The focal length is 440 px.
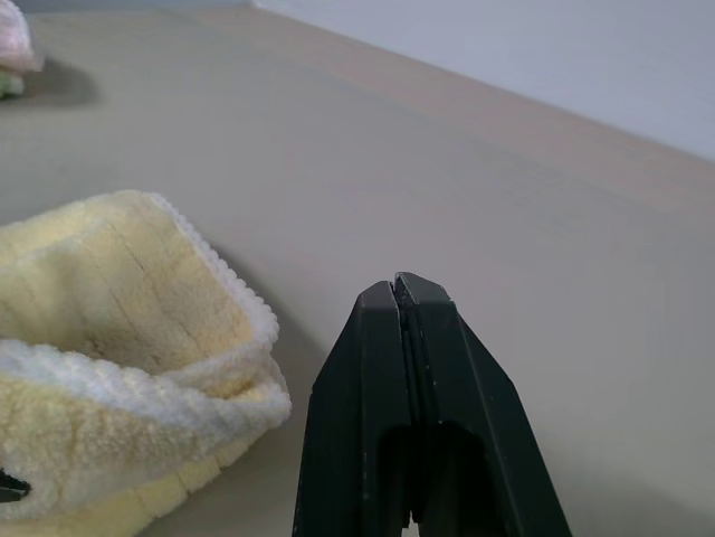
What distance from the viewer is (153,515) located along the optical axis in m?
0.132

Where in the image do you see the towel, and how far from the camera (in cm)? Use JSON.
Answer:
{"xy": [112, 280], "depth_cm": 15.6}

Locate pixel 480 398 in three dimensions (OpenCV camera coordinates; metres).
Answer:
(0.018, 0.018, 0.061)

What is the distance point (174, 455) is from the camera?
9.3 centimetres

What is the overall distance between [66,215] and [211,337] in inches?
3.44

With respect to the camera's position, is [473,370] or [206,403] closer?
[473,370]

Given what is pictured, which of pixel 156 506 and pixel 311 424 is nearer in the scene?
pixel 311 424

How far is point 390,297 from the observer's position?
0.083m

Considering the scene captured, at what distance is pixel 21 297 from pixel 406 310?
13.9 centimetres

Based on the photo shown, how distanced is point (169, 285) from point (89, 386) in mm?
73

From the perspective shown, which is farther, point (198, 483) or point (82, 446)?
point (198, 483)

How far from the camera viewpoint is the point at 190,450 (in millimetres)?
94

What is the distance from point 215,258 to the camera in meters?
0.166

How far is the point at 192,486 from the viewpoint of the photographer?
13.8cm

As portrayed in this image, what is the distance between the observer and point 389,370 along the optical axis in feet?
0.212

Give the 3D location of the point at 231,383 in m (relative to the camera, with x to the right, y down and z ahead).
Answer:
(-0.030, 0.029, 0.112)

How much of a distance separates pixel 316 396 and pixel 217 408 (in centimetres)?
4.3

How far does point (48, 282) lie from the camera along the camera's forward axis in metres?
0.150
